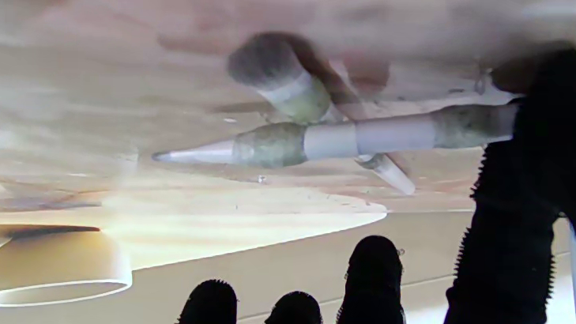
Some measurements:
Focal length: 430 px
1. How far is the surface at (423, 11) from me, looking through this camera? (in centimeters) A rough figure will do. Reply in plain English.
I'd estimate 7 centimetres.
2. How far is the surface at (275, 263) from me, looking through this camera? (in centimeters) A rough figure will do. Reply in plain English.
I'd estimate 43 centimetres.
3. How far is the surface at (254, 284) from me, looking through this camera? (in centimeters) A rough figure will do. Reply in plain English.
I'd estimate 42 centimetres.
